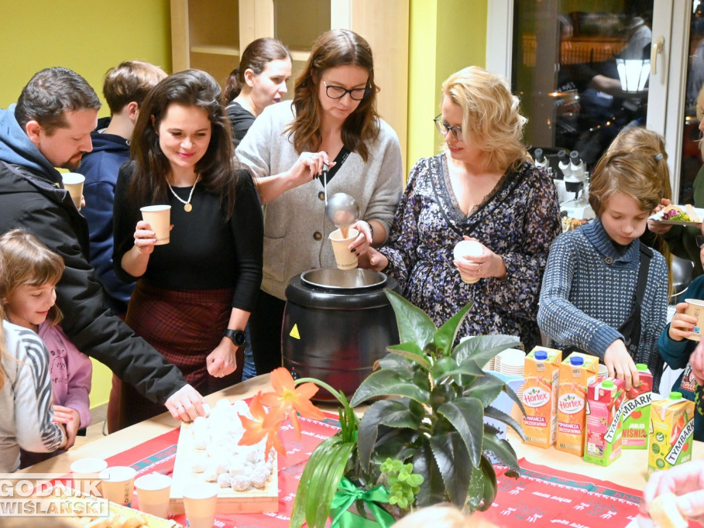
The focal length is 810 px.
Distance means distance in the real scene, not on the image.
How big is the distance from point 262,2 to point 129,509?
101 inches

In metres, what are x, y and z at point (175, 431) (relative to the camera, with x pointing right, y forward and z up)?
(-0.37, 1.67, -0.35)

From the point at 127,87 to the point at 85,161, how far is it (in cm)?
28

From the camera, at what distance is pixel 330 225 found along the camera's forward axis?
2238 millimetres

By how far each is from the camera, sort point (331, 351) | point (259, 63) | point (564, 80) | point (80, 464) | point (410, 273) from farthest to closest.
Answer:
point (564, 80)
point (259, 63)
point (410, 273)
point (331, 351)
point (80, 464)

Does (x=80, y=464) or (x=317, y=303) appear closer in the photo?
(x=80, y=464)

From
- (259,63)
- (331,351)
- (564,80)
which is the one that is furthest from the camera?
(564,80)

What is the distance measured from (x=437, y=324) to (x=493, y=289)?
0.57ft

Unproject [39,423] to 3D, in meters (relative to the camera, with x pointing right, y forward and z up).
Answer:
(-0.58, 1.48, -0.29)

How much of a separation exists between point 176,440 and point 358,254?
679 mm

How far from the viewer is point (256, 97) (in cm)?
300

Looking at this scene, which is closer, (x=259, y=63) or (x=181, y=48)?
(x=259, y=63)

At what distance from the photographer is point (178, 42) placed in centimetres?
373

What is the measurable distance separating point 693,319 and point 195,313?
1.15 meters

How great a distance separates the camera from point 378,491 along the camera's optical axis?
116cm

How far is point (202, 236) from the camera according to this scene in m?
1.97

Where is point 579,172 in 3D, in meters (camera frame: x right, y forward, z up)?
(0.94, 3.33, 0.38)

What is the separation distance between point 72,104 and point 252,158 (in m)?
0.58

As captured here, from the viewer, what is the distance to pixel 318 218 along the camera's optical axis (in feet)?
7.33

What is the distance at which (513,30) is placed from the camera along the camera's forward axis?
3.57 m

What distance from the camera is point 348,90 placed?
214 centimetres

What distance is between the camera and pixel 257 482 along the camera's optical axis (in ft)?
4.58

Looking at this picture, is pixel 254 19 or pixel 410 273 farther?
pixel 254 19
